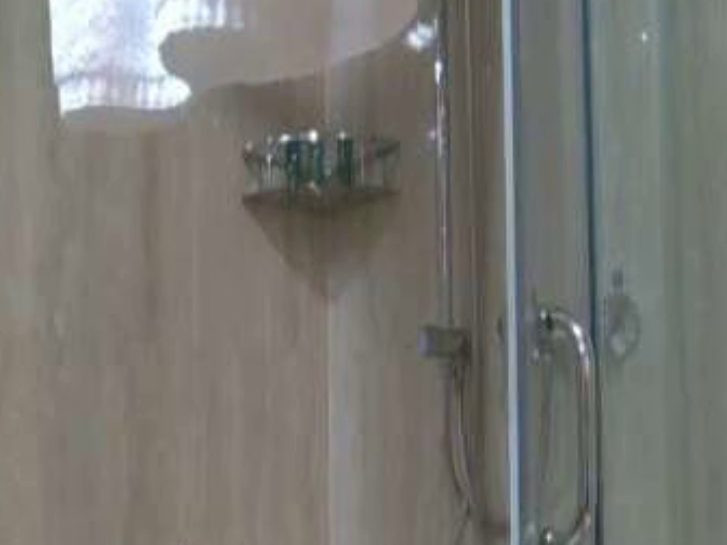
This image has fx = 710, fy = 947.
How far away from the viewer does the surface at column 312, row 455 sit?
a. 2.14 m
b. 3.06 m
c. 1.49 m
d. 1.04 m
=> c. 1.49 m
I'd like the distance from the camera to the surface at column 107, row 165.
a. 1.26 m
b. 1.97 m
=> a. 1.26 m
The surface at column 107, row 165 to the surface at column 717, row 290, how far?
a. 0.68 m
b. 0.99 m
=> b. 0.99 m
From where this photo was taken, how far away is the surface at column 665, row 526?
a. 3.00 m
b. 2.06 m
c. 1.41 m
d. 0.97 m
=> d. 0.97 m
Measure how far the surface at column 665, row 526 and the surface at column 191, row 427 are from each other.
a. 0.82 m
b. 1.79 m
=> a. 0.82 m
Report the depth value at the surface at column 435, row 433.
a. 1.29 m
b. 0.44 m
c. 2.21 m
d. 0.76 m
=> a. 1.29 m
